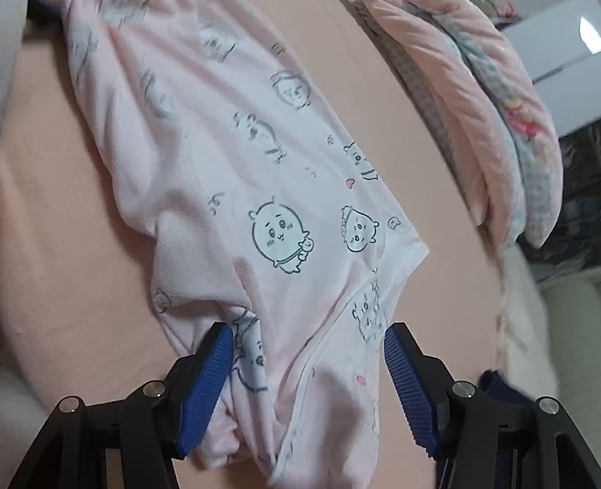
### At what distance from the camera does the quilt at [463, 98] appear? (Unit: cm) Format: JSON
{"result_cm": 62.5}

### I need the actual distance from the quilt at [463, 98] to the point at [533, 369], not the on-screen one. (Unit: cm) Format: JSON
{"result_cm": 73.7}

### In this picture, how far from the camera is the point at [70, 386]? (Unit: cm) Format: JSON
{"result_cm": 8.5}

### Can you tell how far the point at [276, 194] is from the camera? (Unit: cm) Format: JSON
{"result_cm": 17.6}

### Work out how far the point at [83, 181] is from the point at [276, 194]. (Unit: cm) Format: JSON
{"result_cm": 10.6}

